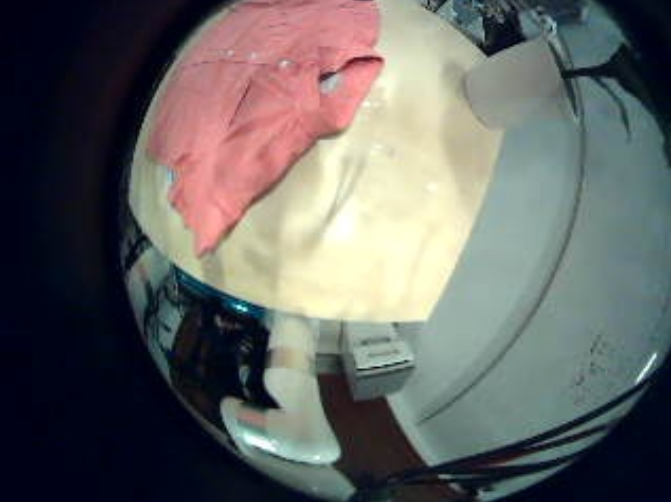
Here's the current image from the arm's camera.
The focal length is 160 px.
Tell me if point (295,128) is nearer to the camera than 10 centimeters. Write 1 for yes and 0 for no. 0
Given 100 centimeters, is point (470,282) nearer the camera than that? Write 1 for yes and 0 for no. 1
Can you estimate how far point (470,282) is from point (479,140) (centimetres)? 69.5 centimeters
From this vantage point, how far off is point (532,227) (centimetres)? 29.4 centimeters
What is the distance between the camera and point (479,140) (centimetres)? 18.8 centimeters
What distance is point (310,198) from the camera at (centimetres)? 25.4 centimeters
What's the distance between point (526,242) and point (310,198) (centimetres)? 79.0 centimeters
